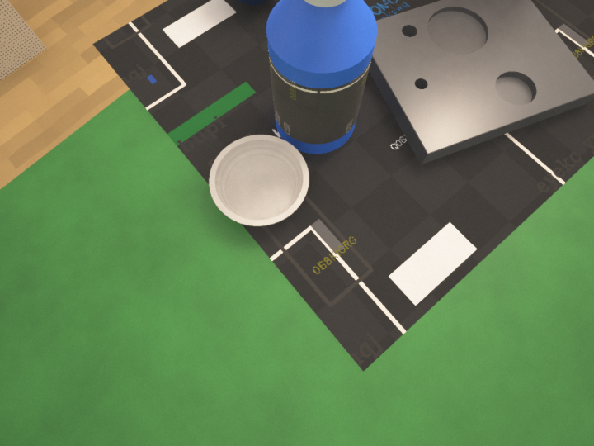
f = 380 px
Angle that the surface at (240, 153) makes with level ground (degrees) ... 61
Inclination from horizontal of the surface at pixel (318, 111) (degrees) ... 90
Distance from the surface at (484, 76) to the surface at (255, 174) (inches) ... 8
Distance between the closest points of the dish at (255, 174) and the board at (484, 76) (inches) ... 3
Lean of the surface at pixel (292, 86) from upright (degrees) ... 0
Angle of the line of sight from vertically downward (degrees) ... 19
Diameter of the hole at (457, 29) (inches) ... 2
